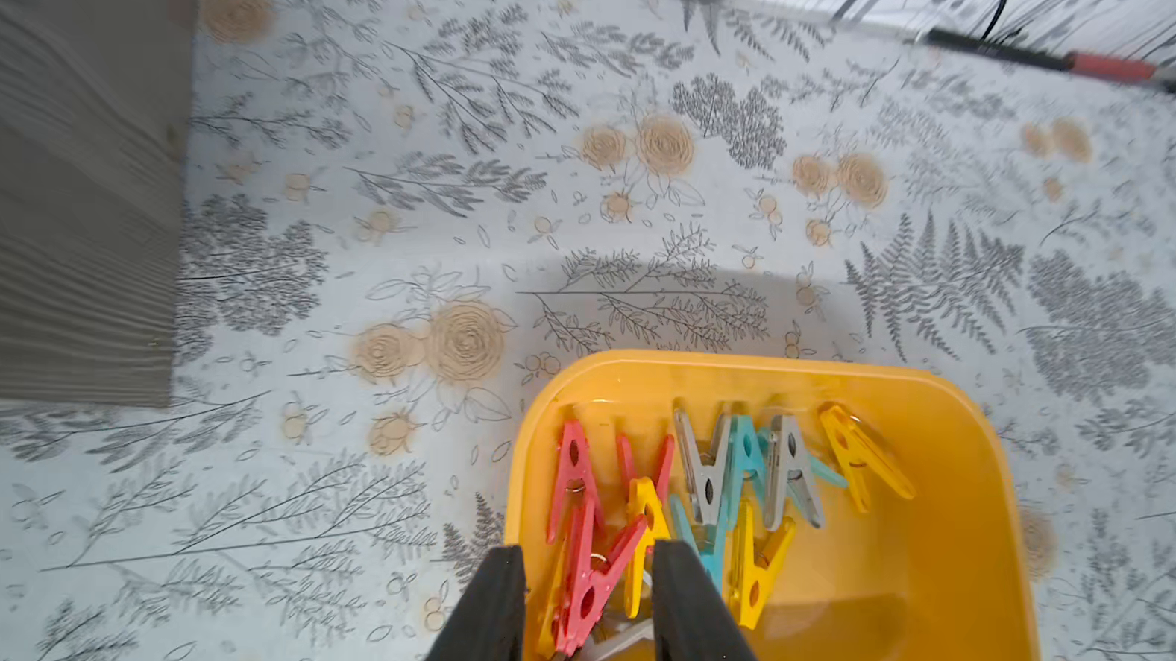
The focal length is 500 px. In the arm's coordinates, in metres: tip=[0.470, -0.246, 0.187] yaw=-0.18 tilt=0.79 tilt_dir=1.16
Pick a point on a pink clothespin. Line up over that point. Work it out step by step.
Pink clothespin: at (589, 591)
Spot straight below the gripper: (515, 498)
Offset right in the picture ≈ 0.040 m
Offset up in the picture ≈ -0.042 m
Picture right, in the arm's axes = (cos(yaw), sin(yaw)) = (cos(-0.18), sin(-0.18)) = (0.984, -0.179)
Picture up, in the arm's axes = (-sin(yaw), cos(yaw)) = (0.179, 0.984)
Move = offset right × picture right + offset up × picture up = 0.040 × (0.984, -0.179) + (-0.042) × (0.179, 0.984) = (0.032, -0.048) m
Goal = tip + move = (0.470, -0.246) + (0.032, -0.048) = (0.502, -0.294) m
Length of the move = √(0.032² + (-0.048)²) = 0.058 m
Lined up before the move (within 0.02 m)? 0.058 ≥ 0.02, so no
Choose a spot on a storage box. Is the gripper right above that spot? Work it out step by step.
Storage box: at (943, 565)
Spot straight below the gripper: (515, 498)
Offset right in the picture ≈ 0.237 m
Offset up in the picture ≈ -0.041 m
Picture right, in the arm's axes = (cos(yaw), sin(yaw)) = (cos(-0.18), sin(-0.18)) = (0.984, -0.179)
Picture up, in the arm's axes = (-sin(yaw), cos(yaw)) = (0.179, 0.984)
Move = offset right × picture right + offset up × picture up = 0.237 × (0.984, -0.179) + (-0.041) × (0.179, 0.984) = (0.226, -0.083) m
Goal = tip + move = (0.470, -0.246) + (0.226, -0.083) = (0.696, -0.329) m
Length of the move = √(0.226² + (-0.083)²) = 0.241 m
Lined up (within 0.02 m)? 0.241 ≥ 0.02, so no
